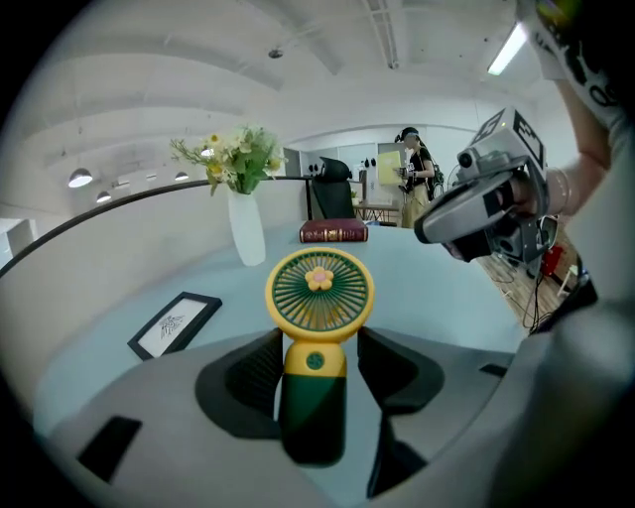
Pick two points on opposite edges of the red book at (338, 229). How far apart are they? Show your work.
Actual span ≈ 21.8 cm
Edge pixels: (299, 231), (367, 229)
Span in pixels = √((367 − 299)² + (231 − 229)²) = 68 px
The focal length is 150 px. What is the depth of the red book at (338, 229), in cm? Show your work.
Distance = focal length × actual span ÷ span in pixels = 150 × 21.8 ÷ 68 = 48.1 cm
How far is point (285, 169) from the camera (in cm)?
397.2
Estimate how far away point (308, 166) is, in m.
4.720
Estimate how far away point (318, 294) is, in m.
0.094
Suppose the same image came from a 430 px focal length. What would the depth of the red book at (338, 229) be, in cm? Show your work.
Distance = focal length × actual span ÷ span in pixels = 430 × 21.8 ÷ 68 = 137.9 cm
